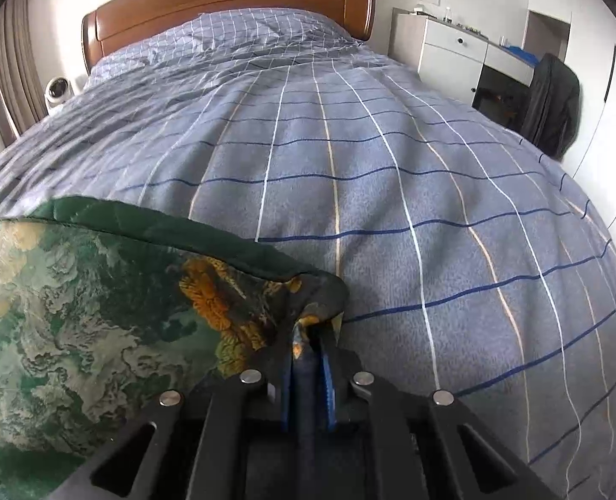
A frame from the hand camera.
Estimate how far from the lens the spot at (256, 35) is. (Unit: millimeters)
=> about 804 millimeters
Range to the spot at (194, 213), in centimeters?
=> about 16.6 centimeters
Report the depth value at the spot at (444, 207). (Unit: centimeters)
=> about 16.2 centimeters
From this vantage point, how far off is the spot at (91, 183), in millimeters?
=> about 191 millimeters
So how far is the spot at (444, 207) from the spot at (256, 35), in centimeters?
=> about 112.5 centimeters
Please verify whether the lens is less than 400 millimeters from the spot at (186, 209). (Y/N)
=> Y
